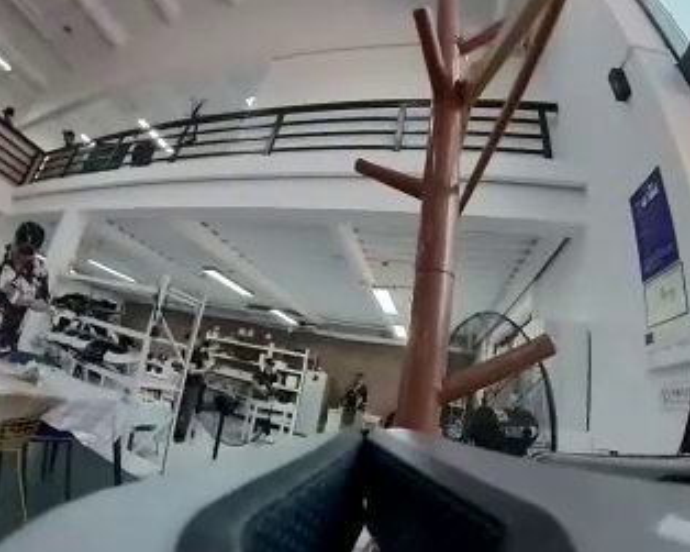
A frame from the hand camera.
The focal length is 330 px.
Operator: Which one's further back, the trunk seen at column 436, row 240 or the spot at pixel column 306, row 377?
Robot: The spot at pixel column 306, row 377.
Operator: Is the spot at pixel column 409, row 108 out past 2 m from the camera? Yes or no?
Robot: Yes.
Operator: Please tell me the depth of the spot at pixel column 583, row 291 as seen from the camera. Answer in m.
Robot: 1.93 m.
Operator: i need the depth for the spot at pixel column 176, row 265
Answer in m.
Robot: 4.87 m.
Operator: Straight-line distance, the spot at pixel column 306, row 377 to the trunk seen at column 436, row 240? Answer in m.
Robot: 5.49 m.
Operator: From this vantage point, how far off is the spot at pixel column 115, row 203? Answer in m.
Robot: 3.27 m.
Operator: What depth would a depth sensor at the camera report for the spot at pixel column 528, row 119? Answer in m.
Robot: 2.57 m.
